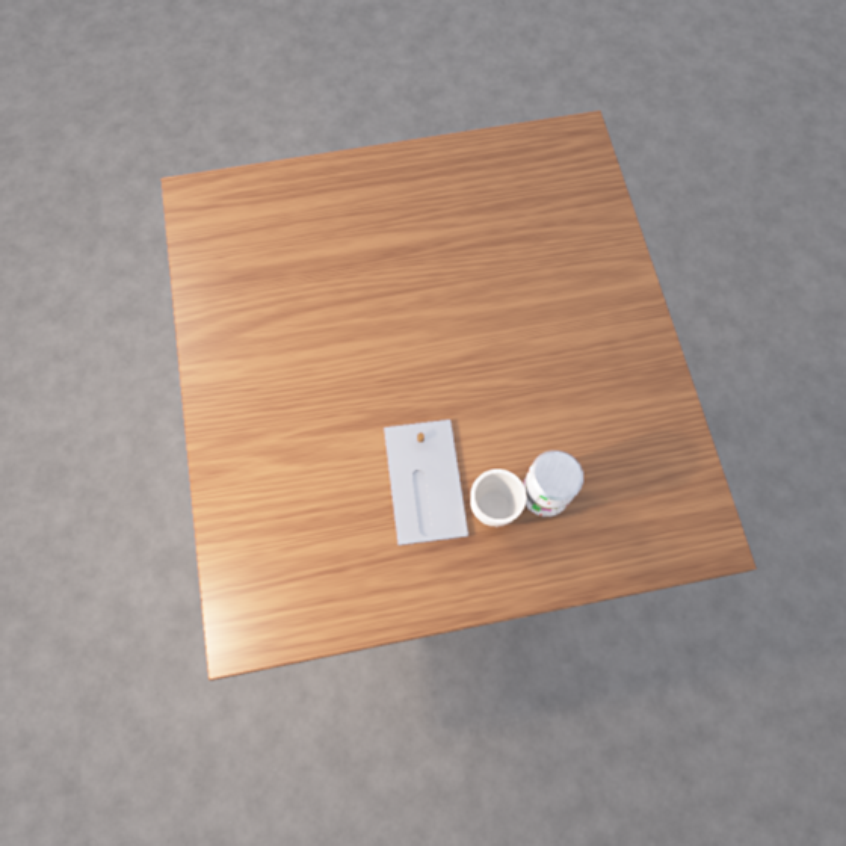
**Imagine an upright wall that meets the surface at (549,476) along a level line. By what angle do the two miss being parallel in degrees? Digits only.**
90

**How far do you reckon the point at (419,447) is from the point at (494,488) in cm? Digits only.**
13.3

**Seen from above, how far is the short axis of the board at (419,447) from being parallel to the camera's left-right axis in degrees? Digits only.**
9

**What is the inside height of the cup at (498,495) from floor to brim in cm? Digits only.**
7.2

